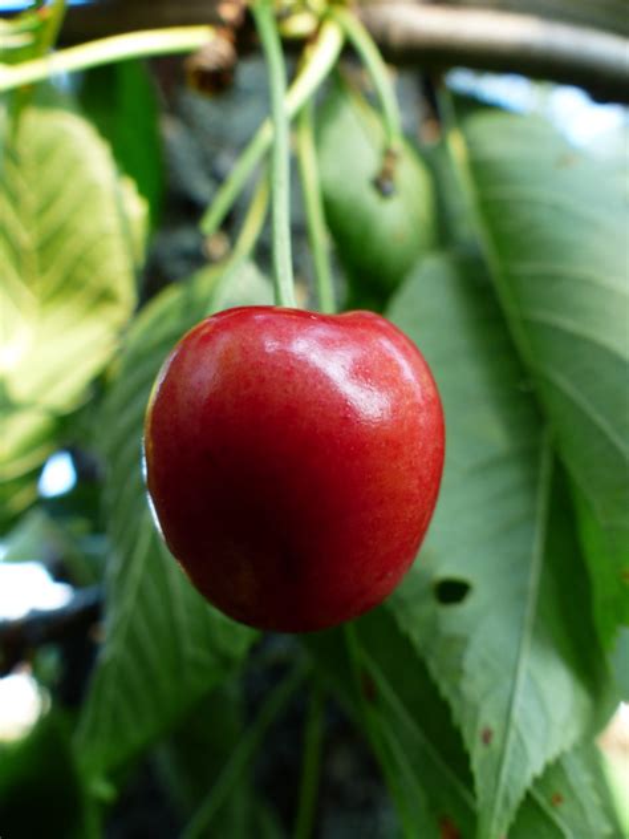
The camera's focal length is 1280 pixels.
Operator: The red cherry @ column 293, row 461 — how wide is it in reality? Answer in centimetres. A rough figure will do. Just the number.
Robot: 2
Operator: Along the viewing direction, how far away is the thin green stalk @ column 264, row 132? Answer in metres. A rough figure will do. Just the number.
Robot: 0.12
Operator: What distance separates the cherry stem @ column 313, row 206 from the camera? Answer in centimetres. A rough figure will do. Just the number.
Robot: 12
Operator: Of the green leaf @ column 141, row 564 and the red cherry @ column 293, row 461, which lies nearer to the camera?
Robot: red cherry
